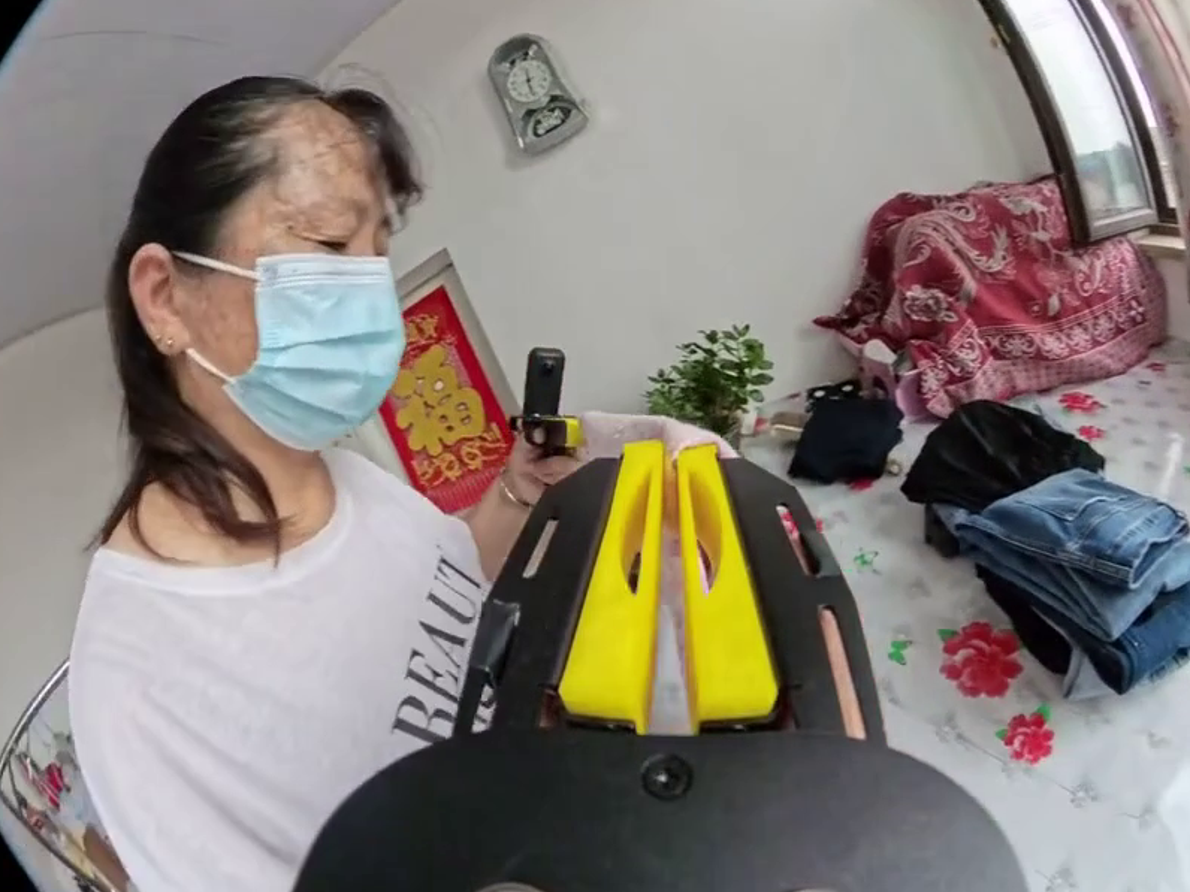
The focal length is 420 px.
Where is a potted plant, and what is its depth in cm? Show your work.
Pixel: (716, 375)
Endpoints: (676, 361), (763, 395)
Size in the image = sqrt((763 - 676)^2 + (395 - 361)^2) = 93 px
True size ≈ 28.1 cm
Depth = focal length * true size / size in the image = 420 * 28.1 / 93 = 126.9 cm
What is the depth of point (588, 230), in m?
1.427
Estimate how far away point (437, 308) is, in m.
1.597
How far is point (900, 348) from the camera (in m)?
1.219
